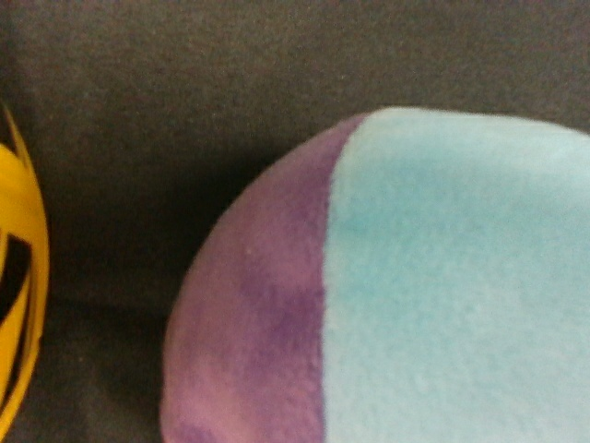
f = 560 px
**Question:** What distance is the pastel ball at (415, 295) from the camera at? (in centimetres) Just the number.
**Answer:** 7.1

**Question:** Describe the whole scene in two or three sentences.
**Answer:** A rounded, fuzzy object with a purple section and a light blue section fills much of the right side of the view. At the left edge, part of a glossy yellow object with open gaps can be seen. Both are against a dark grey, fabric-like surface.

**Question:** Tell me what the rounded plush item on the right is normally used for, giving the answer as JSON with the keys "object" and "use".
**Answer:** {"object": "rounded plush item", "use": "soft play or cuddling"}

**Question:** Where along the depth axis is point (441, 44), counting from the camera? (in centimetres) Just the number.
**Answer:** 16.7

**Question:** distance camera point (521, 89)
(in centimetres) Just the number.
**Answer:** 16.7

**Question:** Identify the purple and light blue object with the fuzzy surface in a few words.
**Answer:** A soft plush toy, possibly a ball

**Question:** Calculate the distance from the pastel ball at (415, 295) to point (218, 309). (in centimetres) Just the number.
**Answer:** 3.6

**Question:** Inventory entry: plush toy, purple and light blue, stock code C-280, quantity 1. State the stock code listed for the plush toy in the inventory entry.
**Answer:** C-280

